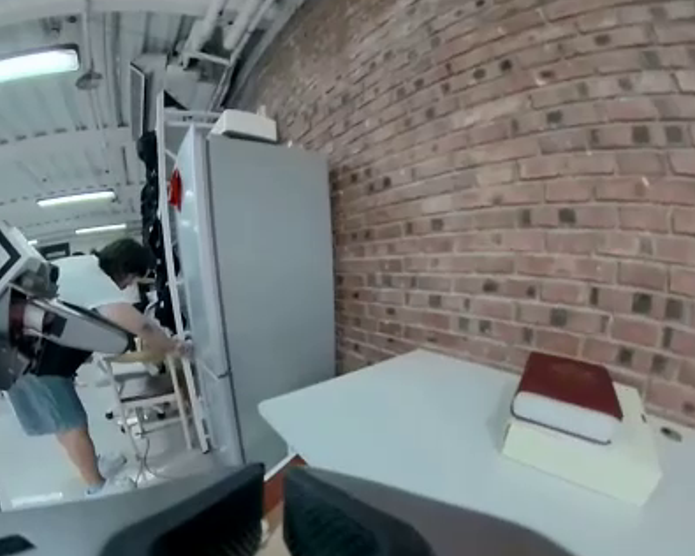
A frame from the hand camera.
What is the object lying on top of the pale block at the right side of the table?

It is a thick book with a dark red cover.

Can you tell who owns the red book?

No, I can't tell from the photo who owns the red book.

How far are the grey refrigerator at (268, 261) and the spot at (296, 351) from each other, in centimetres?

approx. 37.4 cm

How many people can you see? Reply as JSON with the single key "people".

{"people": 1}

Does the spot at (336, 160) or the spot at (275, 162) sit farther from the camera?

the spot at (336, 160)

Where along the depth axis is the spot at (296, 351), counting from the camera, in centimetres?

approx. 101.1 cm

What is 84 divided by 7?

84 divided by 7 is 12.

